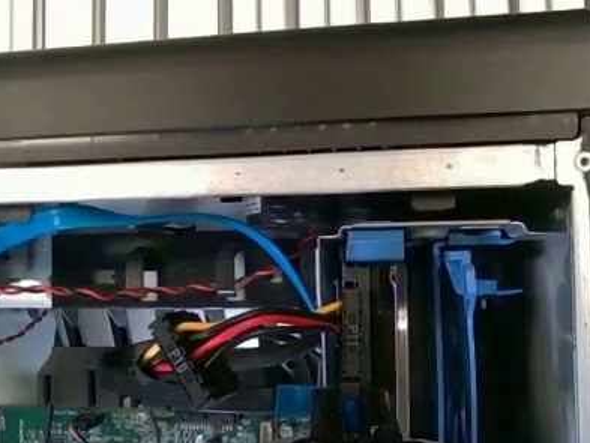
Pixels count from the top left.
Operator: How far back from the lens is point x=385, y=158?
Robot: 0.156 m
Operator: How far does the camera sit from the disk located at x=371, y=331?
Robot: 0.174 m
Operator: depth from camera for point x=356, y=197
Robot: 0.167 m
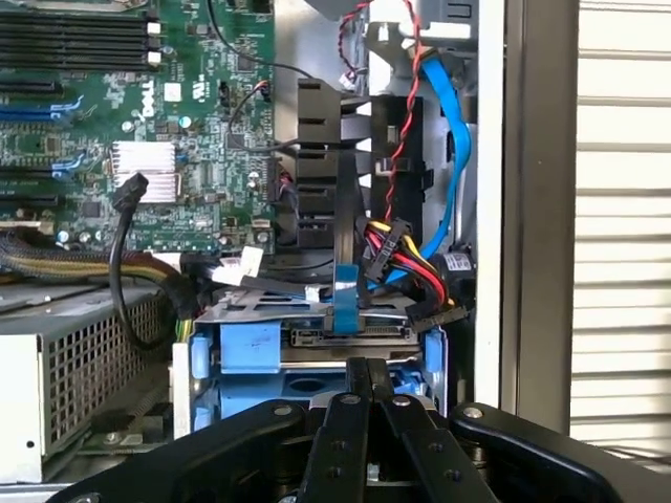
Operator: How far back from the lens is the disk located at x=250, y=354?
Robot: 0.183 m
Operator: How far does the camera sit from point x=293, y=74?
Robot: 0.323 m
Operator: depth from camera for point x=608, y=157
Robot: 0.359 m
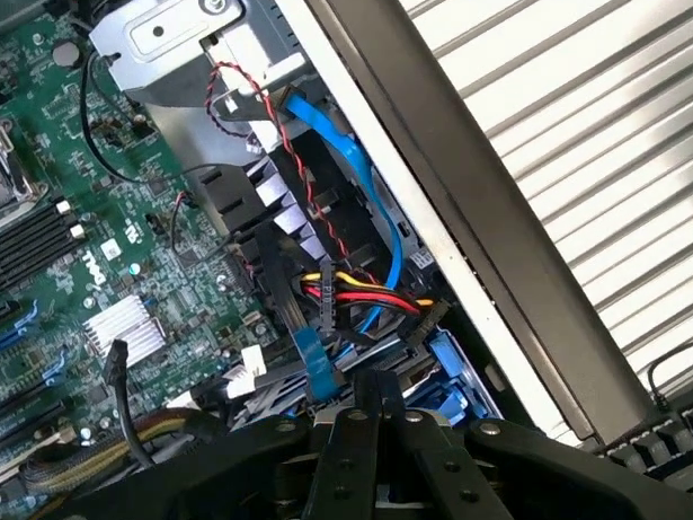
Operator: How far back from the lens is point x=42, y=93?
Robot: 0.337 m
Operator: How far does the camera sit from point x=588, y=201?
Robot: 0.360 m
Operator: depth from camera for point x=387, y=120
Robot: 0.182 m
